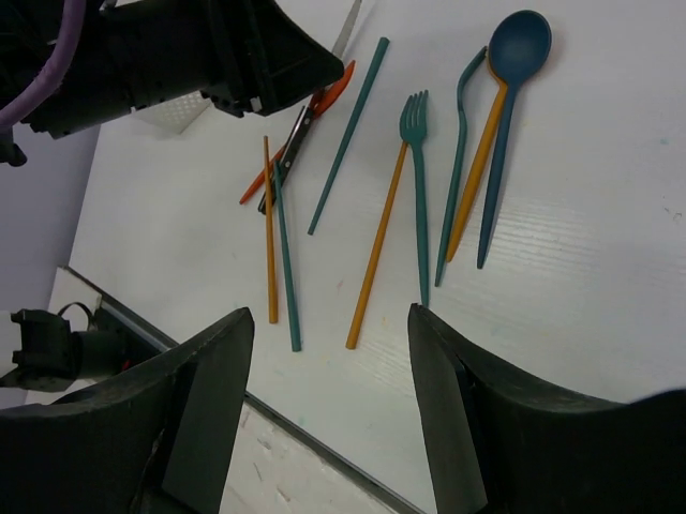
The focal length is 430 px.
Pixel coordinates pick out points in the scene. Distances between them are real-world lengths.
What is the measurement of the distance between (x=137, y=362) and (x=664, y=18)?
2.032 ft

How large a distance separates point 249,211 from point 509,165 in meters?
0.275

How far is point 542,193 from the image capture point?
0.279 m

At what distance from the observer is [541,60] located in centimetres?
27.7

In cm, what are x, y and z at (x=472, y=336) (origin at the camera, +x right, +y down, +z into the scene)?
(9.0, 5.4, 29.8)

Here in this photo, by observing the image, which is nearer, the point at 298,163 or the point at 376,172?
the point at 376,172

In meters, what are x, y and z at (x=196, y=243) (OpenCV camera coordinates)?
(-0.181, -0.020, 0.515)

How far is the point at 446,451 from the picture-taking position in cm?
9.7

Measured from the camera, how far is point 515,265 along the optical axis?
0.938 feet

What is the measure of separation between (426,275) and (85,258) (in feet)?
2.076

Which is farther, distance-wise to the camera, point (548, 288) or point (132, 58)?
point (548, 288)

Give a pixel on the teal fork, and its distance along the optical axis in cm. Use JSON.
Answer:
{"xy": [414, 111], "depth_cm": 33.4}

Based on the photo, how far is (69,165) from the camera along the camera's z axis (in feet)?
2.406

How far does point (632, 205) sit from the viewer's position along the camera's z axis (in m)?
0.248

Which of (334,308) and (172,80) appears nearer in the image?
(172,80)

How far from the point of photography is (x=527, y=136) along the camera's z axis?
0.289 metres

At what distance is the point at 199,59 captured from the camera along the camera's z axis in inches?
9.90

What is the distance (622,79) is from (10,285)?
88.4 centimetres
